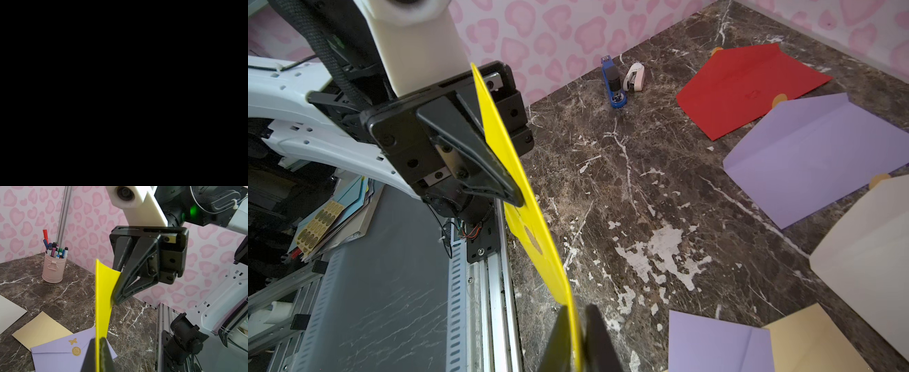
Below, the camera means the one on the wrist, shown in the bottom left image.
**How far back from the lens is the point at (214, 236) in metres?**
0.666

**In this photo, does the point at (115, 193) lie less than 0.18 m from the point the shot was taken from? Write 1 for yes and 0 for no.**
1

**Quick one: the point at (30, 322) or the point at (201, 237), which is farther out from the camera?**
point at (201, 237)

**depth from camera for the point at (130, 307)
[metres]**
0.660

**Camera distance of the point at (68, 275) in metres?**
0.647

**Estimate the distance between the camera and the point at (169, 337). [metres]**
0.582

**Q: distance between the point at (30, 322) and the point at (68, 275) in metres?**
0.311

